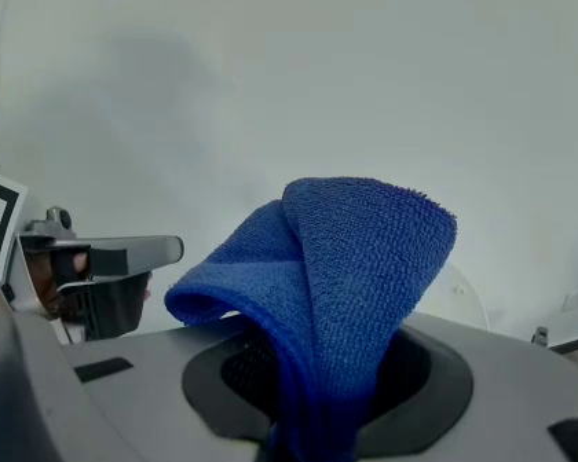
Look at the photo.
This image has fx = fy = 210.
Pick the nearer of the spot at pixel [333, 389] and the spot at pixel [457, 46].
The spot at pixel [333, 389].
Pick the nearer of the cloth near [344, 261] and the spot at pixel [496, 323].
The cloth near [344, 261].
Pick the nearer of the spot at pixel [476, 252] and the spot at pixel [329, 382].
The spot at pixel [329, 382].
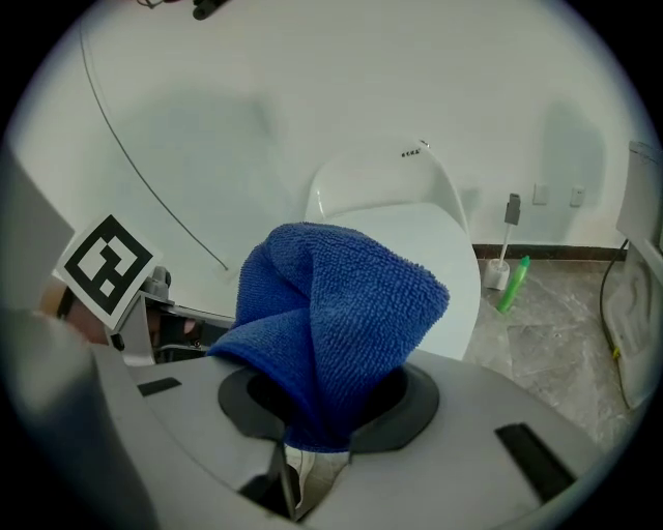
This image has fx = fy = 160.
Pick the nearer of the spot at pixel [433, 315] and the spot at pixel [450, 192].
The spot at pixel [433, 315].
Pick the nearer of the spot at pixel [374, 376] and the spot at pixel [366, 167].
The spot at pixel [374, 376].
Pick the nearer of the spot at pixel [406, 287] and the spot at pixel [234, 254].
The spot at pixel [406, 287].
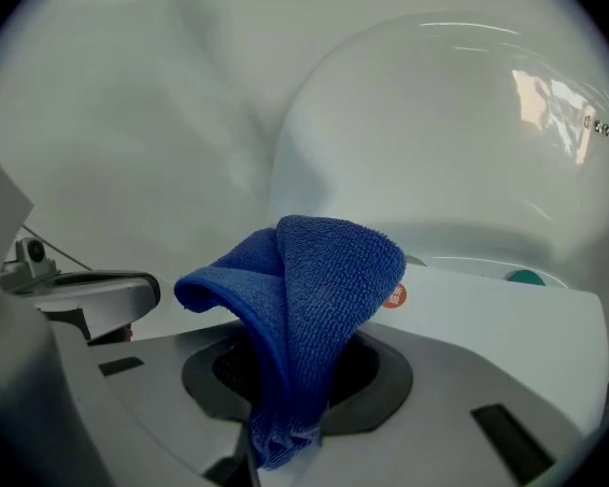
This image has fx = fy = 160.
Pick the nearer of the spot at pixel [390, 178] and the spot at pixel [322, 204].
The spot at pixel [390, 178].
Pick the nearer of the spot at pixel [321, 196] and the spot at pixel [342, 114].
The spot at pixel [342, 114].
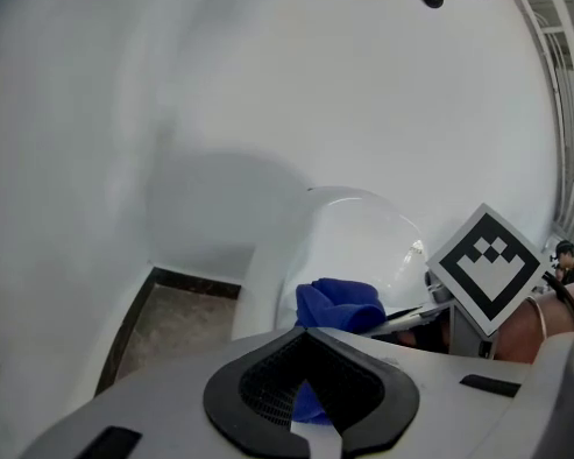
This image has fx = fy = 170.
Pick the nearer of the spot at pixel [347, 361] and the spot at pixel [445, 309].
The spot at pixel [347, 361].
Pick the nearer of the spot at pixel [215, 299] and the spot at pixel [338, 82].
The spot at pixel [338, 82].
